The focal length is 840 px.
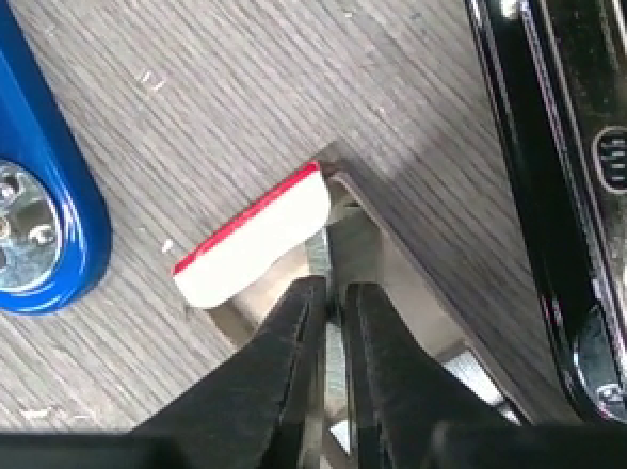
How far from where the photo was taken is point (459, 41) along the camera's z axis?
14.4 centimetres

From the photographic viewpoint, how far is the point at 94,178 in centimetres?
17.4

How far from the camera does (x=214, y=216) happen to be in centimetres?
16.9

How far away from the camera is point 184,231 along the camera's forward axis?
0.563ft

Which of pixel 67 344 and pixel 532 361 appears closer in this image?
pixel 532 361

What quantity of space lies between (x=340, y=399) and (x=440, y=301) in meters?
0.026

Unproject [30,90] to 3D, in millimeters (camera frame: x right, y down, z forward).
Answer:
(-56, -29, 166)

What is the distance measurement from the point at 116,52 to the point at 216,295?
5.1 cm

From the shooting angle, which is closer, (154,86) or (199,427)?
(199,427)

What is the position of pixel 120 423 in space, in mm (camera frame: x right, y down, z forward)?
(-43, 42, 192)

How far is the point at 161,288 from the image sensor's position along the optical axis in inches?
6.99

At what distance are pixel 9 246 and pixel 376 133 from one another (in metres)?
0.079

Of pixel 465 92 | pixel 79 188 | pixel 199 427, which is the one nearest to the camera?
pixel 199 427

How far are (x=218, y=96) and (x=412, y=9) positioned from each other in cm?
4.1

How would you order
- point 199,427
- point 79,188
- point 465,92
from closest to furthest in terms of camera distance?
point 199,427 < point 465,92 < point 79,188

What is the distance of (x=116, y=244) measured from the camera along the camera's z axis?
0.581 feet

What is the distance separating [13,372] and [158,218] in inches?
2.20

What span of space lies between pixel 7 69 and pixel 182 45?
0.035 metres

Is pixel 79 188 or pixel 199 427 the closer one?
pixel 199 427

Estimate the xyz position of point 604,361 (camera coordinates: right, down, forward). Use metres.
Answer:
(0.050, 0.022, 0.142)

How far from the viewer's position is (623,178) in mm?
117

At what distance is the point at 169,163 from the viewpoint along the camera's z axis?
0.168 m

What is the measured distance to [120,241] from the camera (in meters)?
0.177
